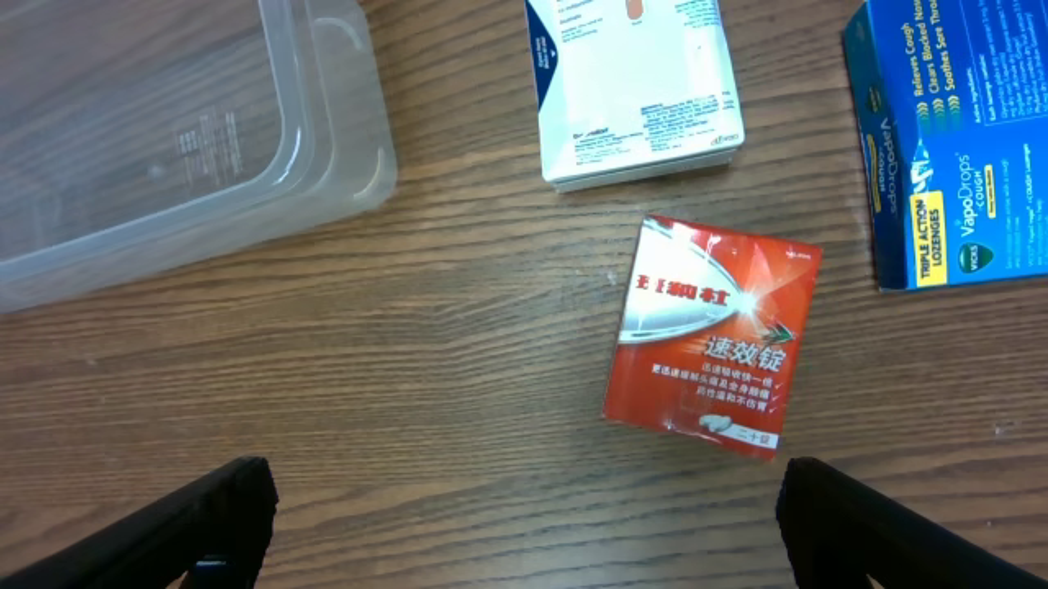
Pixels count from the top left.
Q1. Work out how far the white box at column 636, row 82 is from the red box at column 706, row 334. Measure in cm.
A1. That's roughly 10.4 centimetres.

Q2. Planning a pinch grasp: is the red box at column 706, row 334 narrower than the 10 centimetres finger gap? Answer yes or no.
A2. yes

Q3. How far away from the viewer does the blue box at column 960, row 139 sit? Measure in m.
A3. 0.188 metres or so.

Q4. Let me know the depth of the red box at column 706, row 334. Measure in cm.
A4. Estimated at 21.1 centimetres.

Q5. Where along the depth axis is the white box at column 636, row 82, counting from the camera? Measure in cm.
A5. It's roughly 21.1 centimetres from the lens.

